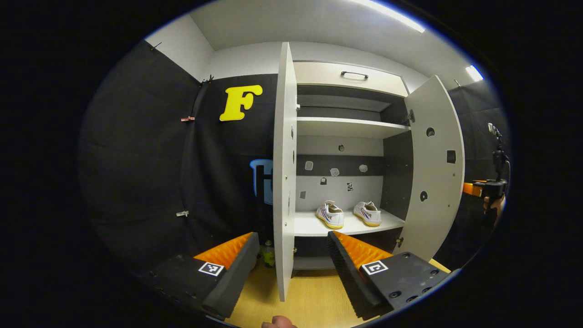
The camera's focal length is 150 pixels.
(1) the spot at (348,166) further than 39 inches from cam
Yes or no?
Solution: No.
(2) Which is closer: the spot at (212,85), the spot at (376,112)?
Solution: The spot at (376,112) is nearer.
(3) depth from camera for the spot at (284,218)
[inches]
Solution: It's about 9.6 inches away.
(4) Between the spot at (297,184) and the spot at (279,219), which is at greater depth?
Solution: The spot at (297,184).
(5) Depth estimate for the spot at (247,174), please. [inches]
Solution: 34.3 inches from the camera.
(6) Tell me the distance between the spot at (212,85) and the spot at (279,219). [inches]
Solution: Around 46.9 inches, point to point.
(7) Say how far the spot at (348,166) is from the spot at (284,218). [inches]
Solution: Estimated: 22.9 inches.
